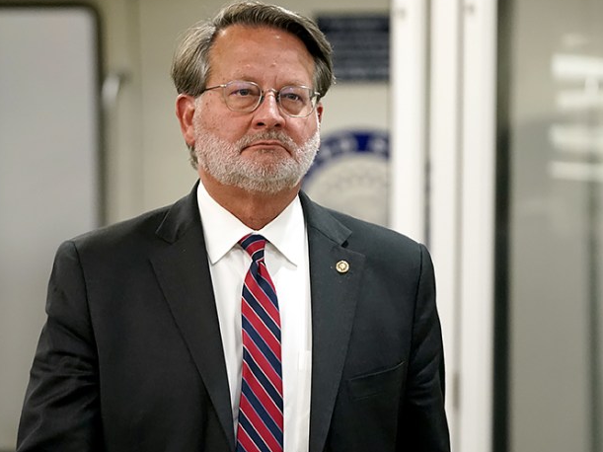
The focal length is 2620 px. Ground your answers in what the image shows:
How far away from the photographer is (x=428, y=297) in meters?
5.28

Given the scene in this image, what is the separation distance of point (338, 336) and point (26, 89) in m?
6.56

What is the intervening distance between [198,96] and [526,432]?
2.59m

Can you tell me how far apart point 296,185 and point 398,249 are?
0.31 meters

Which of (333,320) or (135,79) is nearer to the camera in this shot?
(333,320)

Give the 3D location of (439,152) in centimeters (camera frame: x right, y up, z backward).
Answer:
(39, 21, -731)

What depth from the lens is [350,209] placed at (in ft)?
36.7

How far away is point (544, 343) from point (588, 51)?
0.84 metres

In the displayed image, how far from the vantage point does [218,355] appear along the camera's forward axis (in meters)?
4.83

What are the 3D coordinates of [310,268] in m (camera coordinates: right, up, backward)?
(0.02, -0.08, -5.12)

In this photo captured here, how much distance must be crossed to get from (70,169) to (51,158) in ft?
0.34

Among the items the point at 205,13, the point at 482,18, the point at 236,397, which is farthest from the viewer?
the point at 205,13

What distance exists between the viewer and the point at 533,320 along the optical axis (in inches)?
292

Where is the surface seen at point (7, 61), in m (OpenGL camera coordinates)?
(-1.28, 0.71, -11.35)

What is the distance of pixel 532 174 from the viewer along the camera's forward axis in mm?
7363

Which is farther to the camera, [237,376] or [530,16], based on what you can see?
[530,16]

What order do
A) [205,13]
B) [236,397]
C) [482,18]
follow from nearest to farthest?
[236,397] → [482,18] → [205,13]

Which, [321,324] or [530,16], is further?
[530,16]

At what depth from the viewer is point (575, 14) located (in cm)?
726

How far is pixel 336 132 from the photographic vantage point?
438 inches

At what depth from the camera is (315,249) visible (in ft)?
16.9

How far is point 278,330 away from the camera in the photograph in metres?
4.91

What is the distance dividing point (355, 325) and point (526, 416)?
2.52 m
